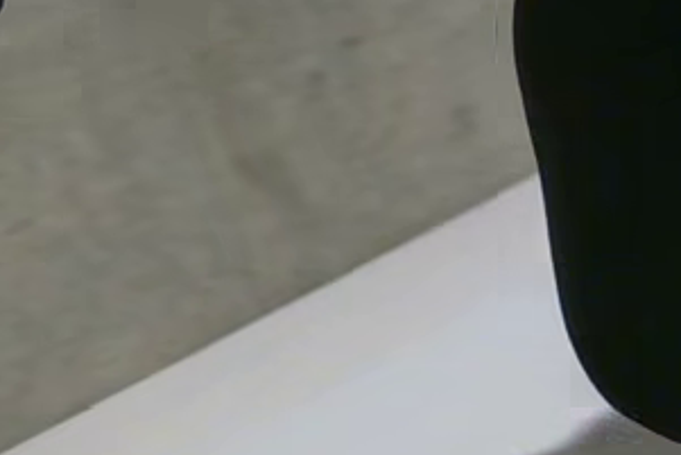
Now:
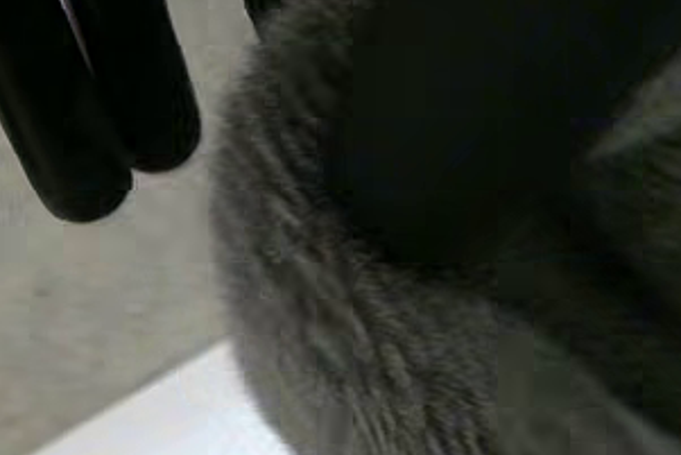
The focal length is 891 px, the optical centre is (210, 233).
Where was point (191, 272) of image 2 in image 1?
[129, 300]
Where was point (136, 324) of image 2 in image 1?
[69, 351]
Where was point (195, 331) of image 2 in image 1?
[128, 361]
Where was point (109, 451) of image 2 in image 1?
out of view
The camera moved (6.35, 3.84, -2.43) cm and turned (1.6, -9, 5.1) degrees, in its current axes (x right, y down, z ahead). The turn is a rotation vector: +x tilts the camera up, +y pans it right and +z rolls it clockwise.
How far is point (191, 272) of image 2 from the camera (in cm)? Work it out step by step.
In image 1: (129, 300)
Lens distortion: small
With the camera's turn undone = (129, 300) rotated by (-1.6, 9, -5.1) degrees = (276, 326)
Disparity in x = 276 - 191 = 85 px
Pixels from centre = 276 - 210 = 66 px
Depth = (focal length * move right - pixels from centre * move ahead) / disparity = (891 * 6.35 - 66 * (-2.43)) / 85 = (5657.85 - (-160.38)) / 85 = 5818.23 / 85 = 68.4 cm
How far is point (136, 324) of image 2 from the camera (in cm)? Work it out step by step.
In image 1: (69, 351)
Lens distortion: small
With the camera's turn undone = (69, 351) rotated by (-1.6, 9, -5.1) degrees = (222, 381)
Disparity in x = 222 - 136 = 86 px
Pixels from centre = 222 - 210 = 12 px
Depth = (focal length * move right - pixels from centre * move ahead) / disparity = (891 * 6.35 - 12 * (-2.43)) / 86 = (5657.85 - (-29.16)) / 86 = 5687.01 / 86 = 66.1 cm
